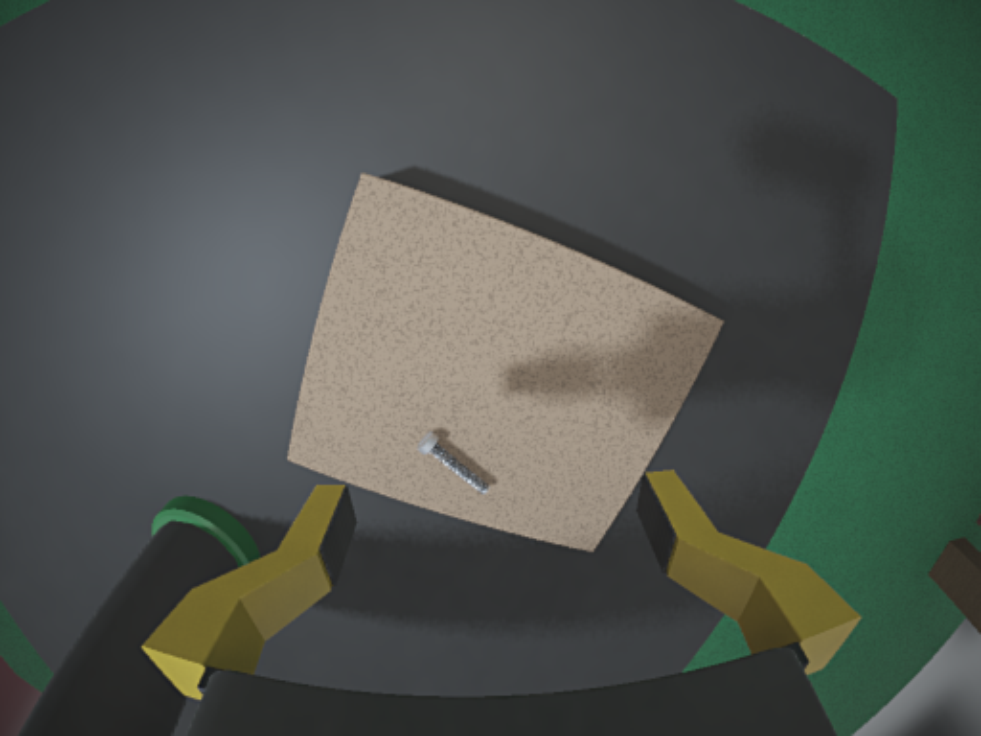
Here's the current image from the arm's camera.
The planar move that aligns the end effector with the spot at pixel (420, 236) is 3.0 cm left and 6.5 cm up.
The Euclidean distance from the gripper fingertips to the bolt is 8.9 cm.
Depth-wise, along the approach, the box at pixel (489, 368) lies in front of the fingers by 8.8 cm.
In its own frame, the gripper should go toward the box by 0.1 cm left and 0.6 cm up.
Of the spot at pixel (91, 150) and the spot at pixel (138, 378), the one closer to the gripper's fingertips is the spot at pixel (138, 378).
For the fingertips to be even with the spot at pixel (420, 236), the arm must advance 8.9 cm.
